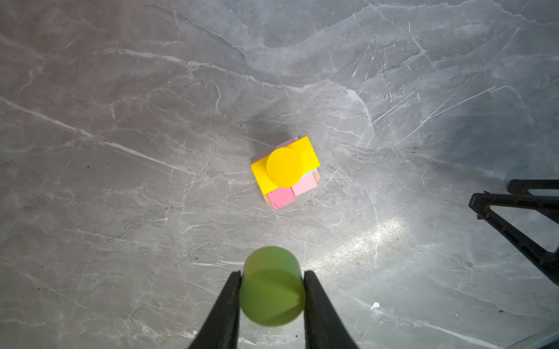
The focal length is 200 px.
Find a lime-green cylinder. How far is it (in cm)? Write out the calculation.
Location: (272, 287)
Endpoints: (240, 286), (303, 286)
Apparent span = 303 - 240 = 63 px
Real span ~ 2.6 cm
Distance = focal length * real span / apparent span = 200 * 2.6 / 63 = 8.3 cm
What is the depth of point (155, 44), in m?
0.26
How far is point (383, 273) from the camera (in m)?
0.26
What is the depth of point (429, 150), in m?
0.25
